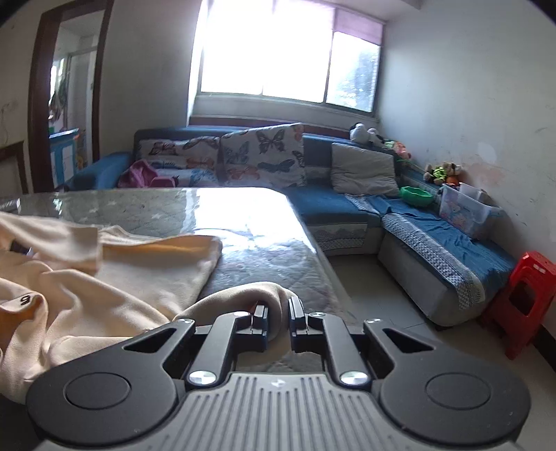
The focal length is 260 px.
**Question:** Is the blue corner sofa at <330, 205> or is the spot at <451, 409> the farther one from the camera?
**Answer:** blue corner sofa at <330, 205>

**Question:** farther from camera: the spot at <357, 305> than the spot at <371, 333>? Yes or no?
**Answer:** yes

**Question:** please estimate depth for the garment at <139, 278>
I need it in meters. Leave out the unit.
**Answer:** 0.28

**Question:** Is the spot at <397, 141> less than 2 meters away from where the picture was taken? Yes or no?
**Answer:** no

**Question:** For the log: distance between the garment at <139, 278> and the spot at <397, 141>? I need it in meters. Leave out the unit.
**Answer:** 2.78

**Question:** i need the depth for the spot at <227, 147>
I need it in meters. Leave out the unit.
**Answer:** 1.73

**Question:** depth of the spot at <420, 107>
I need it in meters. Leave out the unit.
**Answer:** 1.95

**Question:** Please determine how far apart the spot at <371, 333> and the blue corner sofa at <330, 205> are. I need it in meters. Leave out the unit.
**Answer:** 1.54

